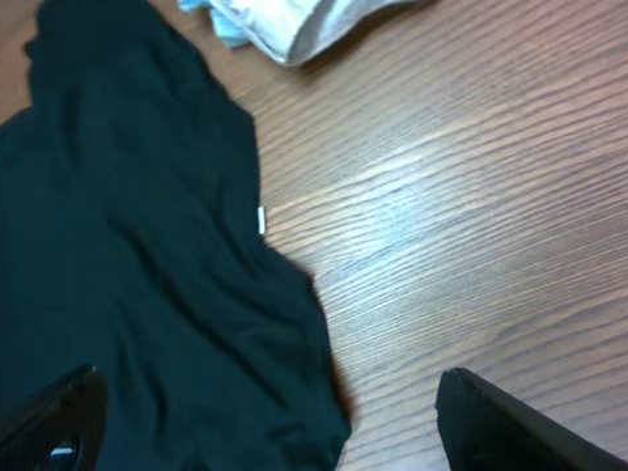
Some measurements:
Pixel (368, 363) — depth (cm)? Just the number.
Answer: 36.9
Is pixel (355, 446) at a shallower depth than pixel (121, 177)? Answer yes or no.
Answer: yes
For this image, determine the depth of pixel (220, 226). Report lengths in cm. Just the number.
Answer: 41.2
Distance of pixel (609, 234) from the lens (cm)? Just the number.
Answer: 33.1
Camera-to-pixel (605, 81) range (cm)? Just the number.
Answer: 33.7
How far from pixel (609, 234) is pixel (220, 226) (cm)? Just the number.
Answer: 31.7
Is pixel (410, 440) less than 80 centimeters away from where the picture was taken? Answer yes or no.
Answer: yes
